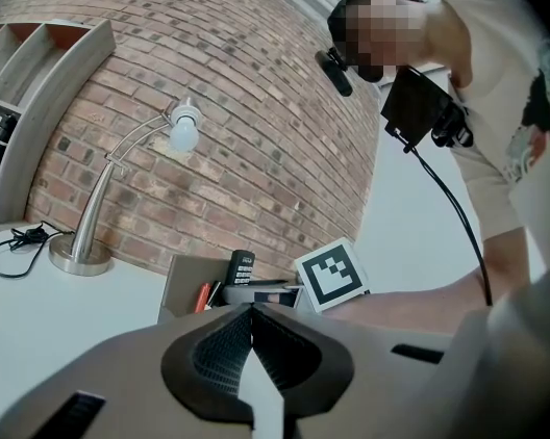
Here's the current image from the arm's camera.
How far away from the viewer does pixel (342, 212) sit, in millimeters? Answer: Approx. 818 millimeters
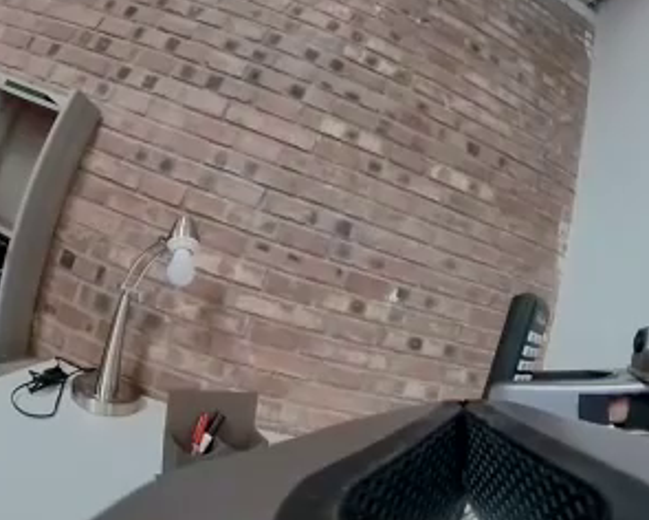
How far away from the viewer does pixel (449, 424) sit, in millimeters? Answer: Approx. 92 millimeters
